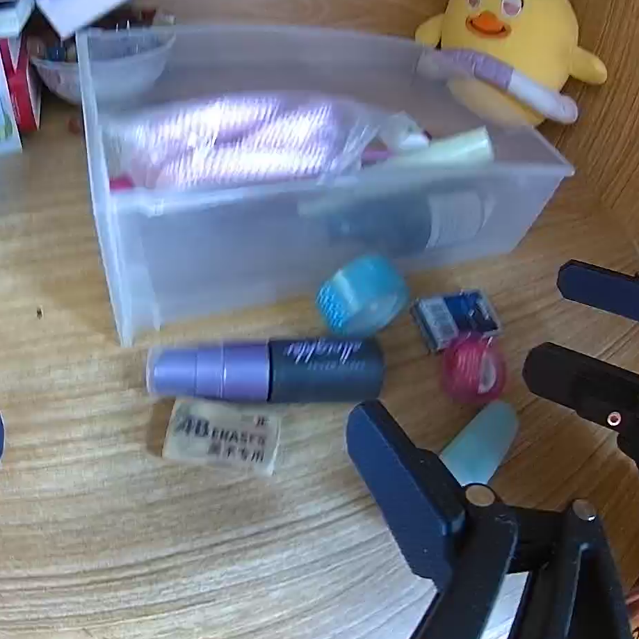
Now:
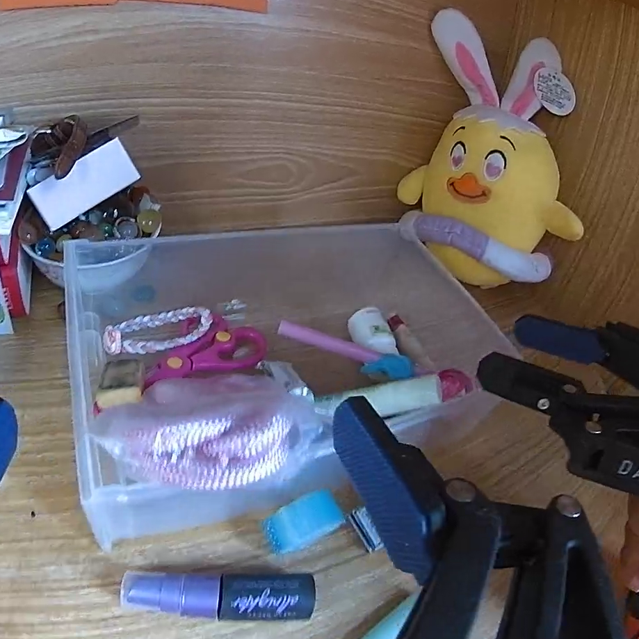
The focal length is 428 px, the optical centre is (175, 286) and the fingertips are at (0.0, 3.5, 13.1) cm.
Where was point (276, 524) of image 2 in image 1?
[332, 289]
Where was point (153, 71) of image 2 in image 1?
out of view
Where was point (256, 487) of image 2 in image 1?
[304, 183]
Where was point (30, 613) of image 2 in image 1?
[30, 433]
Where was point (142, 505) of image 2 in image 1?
[169, 226]
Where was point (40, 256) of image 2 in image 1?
[50, 64]
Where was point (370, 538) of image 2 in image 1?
[433, 335]
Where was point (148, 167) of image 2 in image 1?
out of view
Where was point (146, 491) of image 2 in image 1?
[174, 199]
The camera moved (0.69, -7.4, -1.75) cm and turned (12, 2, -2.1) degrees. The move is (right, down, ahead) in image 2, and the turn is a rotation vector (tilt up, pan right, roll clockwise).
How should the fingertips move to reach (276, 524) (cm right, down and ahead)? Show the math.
In image 1: (332, 289)
Lens distortion: too large to triangulate
Depth by eye ≈ 17.6 cm
Right of the camera ≈ 4.8 cm
Down from the camera ≈ 11.2 cm
From the fingertips = (right, down, depth) − fingertips = (4.8, 11.2, 17.6) − (0.0, 3.5, 13.1) = (4.8, 7.7, 4.5) cm
Would the fingertips close on that exact spot? no
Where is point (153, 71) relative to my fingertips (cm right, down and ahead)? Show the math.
In image 1: out of view, so can't triangulate
Depth by eye ≈ 30.6 cm
Right of the camera ≈ -1.8 cm
Down from the camera ≈ -16.9 cm
From the fingertips = (right, down, depth) − fingertips = (-1.8, -16.9, 30.6) − (0.0, 3.5, 13.1) = (-1.8, -20.4, 17.5) cm
Would the fingertips close on that exact spot? no
